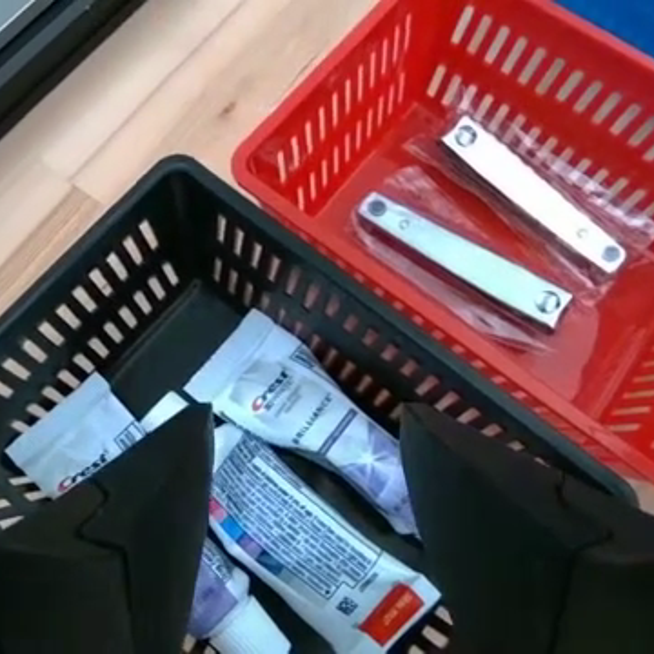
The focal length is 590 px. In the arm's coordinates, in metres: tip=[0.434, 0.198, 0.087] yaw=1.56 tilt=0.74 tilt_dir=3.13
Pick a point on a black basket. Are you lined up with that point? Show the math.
Black basket: pixel (186, 260)
Spot straight below the gripper: (291, 487)
Gap right in the image ~ -0.034 m
Gap up in the image ~ 0.074 m
Image right, in the arm's axes = (cos(yaw), sin(yaw)) = (cos(1.56), sin(1.56)) = (0.011, 1.000)
Image up, in the arm's axes = (-sin(yaw), cos(yaw)) = (-1.000, 0.011)
Move = gap right * image right + gap up * image up = -0.034 * (0.011, 1.000) + 0.074 * (-1.000, 0.011) = (-0.074, -0.033) m
Goal = tip + move = (0.434, 0.198) + (-0.074, -0.033) = (0.360, 0.165) m
Distance to move = sqrt((-0.074)**2 + (-0.033)**2) = 0.081 m
Lined up (within 0.02 m)? 0.081 >= 0.02, so no
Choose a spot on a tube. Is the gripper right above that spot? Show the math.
Tube: pixel (271, 391)
Spot straight below the gripper: (291, 487)
Gap right in the image ~ -0.005 m
Gap up in the image ~ 0.029 m
Image right, in the arm's axes = (cos(yaw), sin(yaw)) = (cos(1.56), sin(1.56)) = (0.011, 1.000)
Image up, in the arm's axes = (-sin(yaw), cos(yaw)) = (-1.000, 0.011)
Move = gap right * image right + gap up * image up = -0.005 * (0.011, 1.000) + 0.029 * (-1.000, 0.011) = (-0.029, -0.005) m
Goal = tip + move = (0.434, 0.198) + (-0.029, -0.005) = (0.405, 0.193) m
Distance to move = sqrt((-0.029)**2 + (-0.005)**2) = 0.029 m
Lined up (within 0.02 m)? 0.029 >= 0.02, so no
